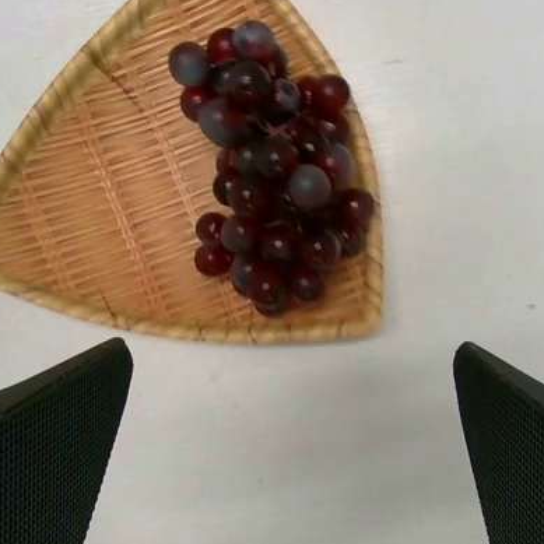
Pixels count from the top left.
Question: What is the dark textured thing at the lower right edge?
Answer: It looks like one of the gripper's fingers, with a black textured surface.

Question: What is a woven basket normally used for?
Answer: Holding or carrying things

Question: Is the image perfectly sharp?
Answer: No, it looks slightly soft and a bit grainy.

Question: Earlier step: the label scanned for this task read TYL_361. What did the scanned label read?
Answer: TYL_361

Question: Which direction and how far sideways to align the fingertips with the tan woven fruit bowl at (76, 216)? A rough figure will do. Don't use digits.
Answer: thirteen centimetres to the left

